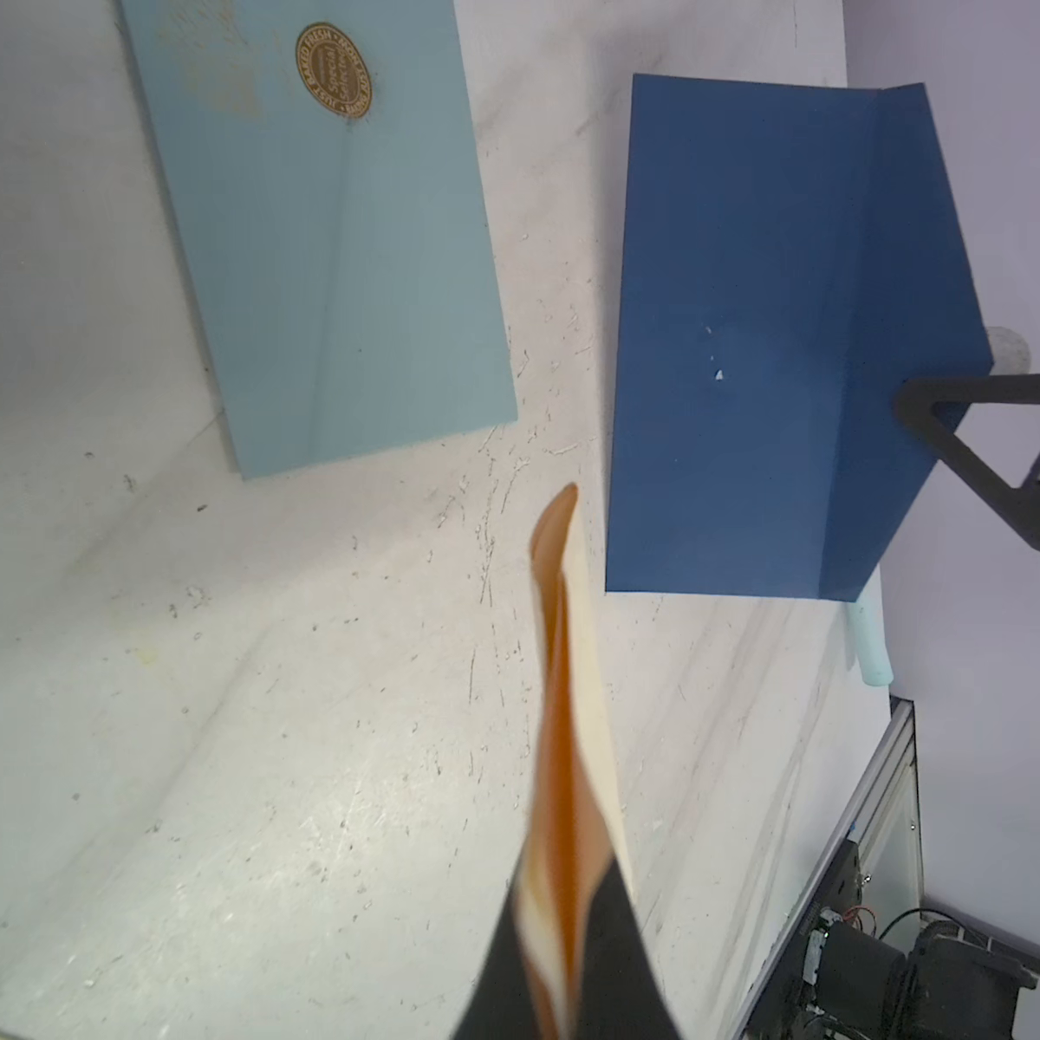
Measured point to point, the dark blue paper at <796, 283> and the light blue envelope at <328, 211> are twenty centimetres apart.
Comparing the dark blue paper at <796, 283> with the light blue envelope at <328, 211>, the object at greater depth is the dark blue paper.
